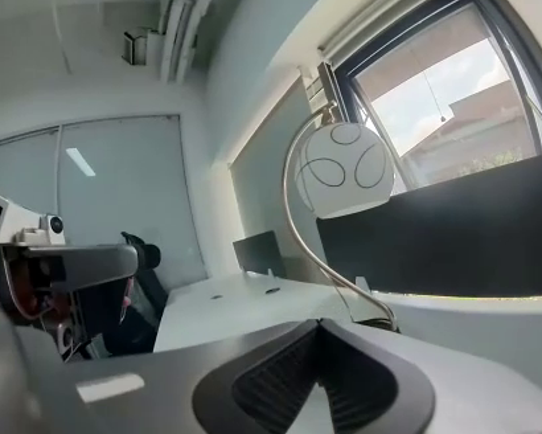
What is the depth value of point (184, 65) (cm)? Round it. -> 169
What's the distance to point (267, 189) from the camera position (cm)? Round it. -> 131
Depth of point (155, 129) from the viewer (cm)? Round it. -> 177
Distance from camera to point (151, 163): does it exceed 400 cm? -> No.
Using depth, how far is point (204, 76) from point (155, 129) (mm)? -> 825
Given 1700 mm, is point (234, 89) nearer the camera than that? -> Yes.
